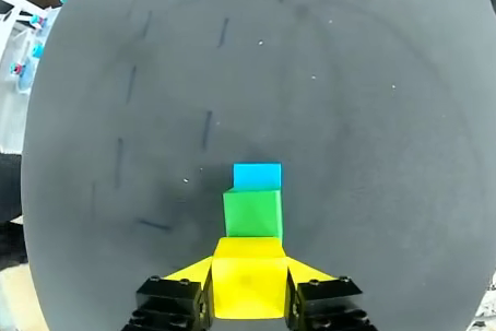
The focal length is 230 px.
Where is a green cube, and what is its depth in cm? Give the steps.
Position in the image: (251, 212)
Edge pixels: (224, 213), (280, 215)
Size in the image = sqrt((280 - 224)^2 + (215 - 213)^2) = 56 px
Real size ≈ 3.0 cm
Depth = focal length * real size / size in the image = 230 * 3.0 / 56 = 12.3 cm
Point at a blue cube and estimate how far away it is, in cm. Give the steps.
Position in the image: (251, 176)
Edge pixels: (234, 176), (281, 176)
Size in the image = 281 - 234 = 47 px
Real size ≈ 3.0 cm
Depth = focal length * real size / size in the image = 230 * 3.0 / 47 = 14.7 cm
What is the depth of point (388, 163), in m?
0.164
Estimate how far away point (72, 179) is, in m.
0.198
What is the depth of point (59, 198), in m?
0.202
